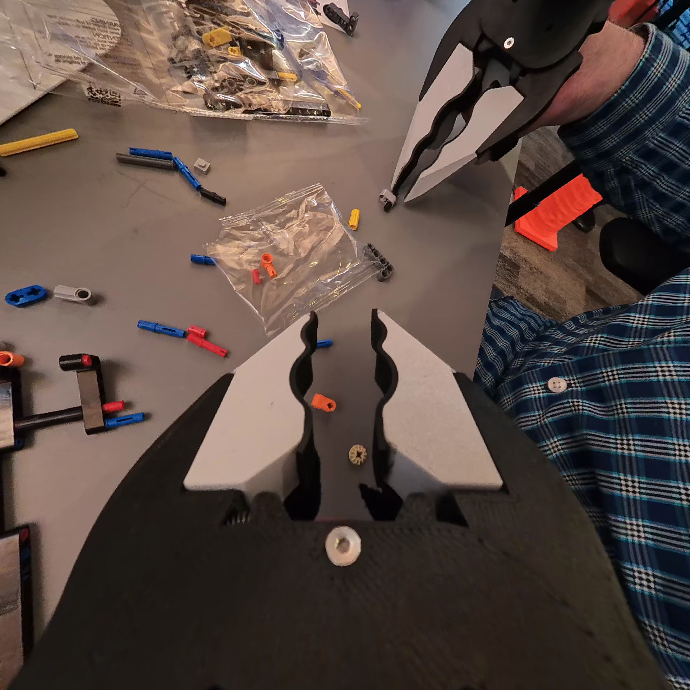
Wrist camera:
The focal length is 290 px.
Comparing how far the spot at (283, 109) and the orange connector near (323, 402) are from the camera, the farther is the spot at (283, 109).
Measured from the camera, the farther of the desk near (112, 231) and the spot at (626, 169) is the spot at (626, 169).
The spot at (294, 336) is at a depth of 0.112 m.
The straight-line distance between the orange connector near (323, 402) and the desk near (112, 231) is 0.166 m.
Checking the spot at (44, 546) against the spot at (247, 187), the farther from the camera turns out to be the spot at (247, 187).
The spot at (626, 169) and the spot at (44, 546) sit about 0.488 m from each other.
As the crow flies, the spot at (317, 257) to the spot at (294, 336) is 0.127 m.
